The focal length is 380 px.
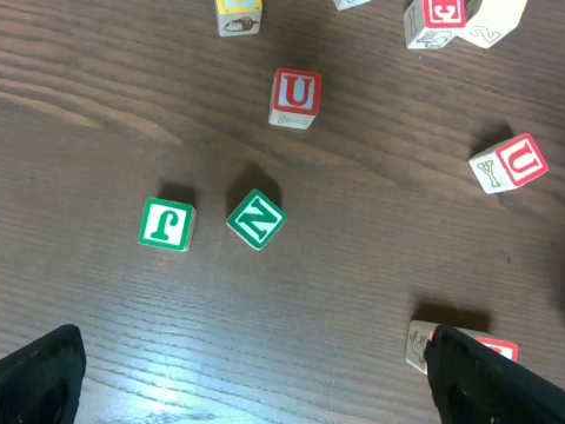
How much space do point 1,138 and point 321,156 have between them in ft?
0.756

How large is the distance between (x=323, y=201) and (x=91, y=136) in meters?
0.174

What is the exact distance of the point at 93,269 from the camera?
0.844 ft

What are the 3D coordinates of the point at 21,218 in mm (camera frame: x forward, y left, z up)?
(253, 183, -5)

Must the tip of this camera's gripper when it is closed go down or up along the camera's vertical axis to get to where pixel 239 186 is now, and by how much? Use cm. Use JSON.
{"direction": "up", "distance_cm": 5.2}

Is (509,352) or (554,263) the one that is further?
(554,263)

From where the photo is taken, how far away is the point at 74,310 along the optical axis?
253mm

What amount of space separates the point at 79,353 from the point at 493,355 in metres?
0.094

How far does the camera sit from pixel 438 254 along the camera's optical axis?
29.3 centimetres

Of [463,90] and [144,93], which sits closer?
[144,93]

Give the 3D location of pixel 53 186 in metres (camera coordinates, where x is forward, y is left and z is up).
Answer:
(0.258, 0.162, 0.018)

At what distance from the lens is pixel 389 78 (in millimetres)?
299

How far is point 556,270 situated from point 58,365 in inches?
13.40

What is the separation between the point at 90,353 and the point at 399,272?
0.227 meters

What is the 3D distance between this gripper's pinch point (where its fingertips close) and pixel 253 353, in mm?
186

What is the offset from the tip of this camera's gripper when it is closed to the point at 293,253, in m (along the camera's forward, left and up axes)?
(0.183, -0.016, 0.004)

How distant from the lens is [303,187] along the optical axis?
0.927 feet

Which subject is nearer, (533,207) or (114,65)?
(114,65)

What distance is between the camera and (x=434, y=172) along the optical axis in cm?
29.8

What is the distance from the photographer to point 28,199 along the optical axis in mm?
254

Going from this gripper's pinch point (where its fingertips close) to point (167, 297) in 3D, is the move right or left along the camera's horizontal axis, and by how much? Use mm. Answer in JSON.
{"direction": "left", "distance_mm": 72}

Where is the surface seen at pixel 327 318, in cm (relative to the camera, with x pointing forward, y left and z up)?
(27.8, -3.2, -7.6)

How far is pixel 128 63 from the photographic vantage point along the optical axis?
0.272 m

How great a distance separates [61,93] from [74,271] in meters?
0.128

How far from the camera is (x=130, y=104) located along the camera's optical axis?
0.885 feet
